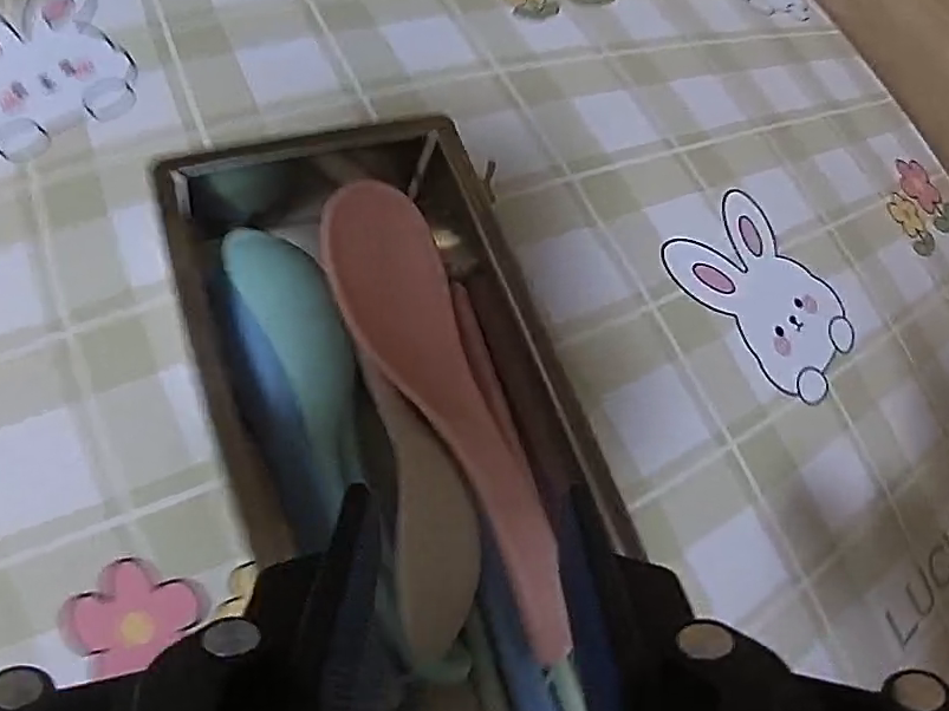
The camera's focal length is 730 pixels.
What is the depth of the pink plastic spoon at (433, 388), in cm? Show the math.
Actual size ~ 15.3 cm
Opposite edges: (350, 185), (547, 665)
Apparent size = sqrt((547 - 350)**2 + (665 - 185)**2) = 519 px
Distance = focal length * actual size / apparent size = 730 * 15.3 / 519 = 21.5 cm
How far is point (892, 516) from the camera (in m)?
0.264
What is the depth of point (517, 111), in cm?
30.0
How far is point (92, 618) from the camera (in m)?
0.172
